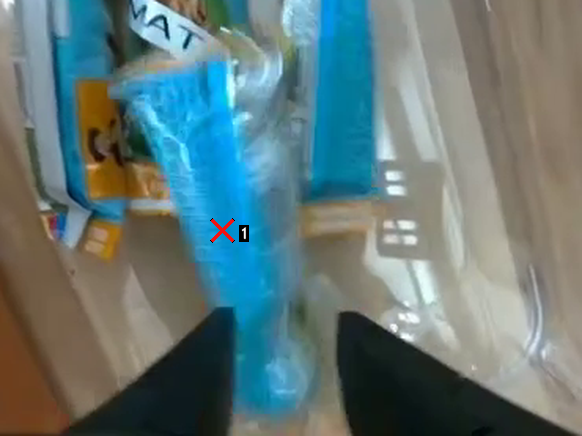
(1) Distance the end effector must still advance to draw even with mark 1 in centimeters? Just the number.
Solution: 2.8
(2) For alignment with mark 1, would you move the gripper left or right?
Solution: left
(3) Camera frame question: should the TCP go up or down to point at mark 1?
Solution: up
